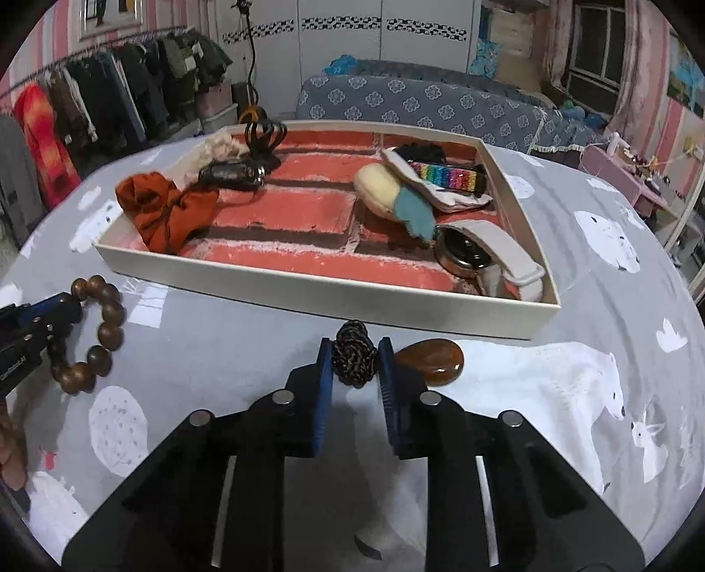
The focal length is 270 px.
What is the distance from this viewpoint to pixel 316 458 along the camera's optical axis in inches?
3.90

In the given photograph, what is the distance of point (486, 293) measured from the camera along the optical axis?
15.1cm

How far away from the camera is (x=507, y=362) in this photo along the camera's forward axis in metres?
0.125

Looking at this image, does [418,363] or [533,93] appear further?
[533,93]

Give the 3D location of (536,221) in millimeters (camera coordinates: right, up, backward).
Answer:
(169, 54, -205)

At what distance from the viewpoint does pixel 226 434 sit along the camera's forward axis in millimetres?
65

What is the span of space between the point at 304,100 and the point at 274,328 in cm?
130.5

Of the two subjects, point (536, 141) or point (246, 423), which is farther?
point (536, 141)

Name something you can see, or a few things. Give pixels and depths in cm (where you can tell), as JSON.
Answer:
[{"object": "rainbow band", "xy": [445, 174]}, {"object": "amber teardrop stone", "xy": [434, 361], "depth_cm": 12.4}, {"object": "pale strap", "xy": [505, 250], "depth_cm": 13.2}, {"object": "orange cloth scrunchie", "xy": [165, 211], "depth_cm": 16.8}]

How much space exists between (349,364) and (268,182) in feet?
0.660

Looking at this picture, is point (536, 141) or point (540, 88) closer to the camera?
point (536, 141)

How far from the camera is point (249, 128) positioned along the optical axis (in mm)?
235

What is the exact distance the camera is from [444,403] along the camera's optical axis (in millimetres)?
74

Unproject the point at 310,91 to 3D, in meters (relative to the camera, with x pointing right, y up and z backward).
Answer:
(-0.196, 0.892, -1.052)

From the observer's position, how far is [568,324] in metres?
0.135

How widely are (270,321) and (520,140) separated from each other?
1.563 metres

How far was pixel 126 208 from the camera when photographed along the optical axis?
0.169 meters

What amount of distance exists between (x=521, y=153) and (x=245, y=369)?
1.424 feet
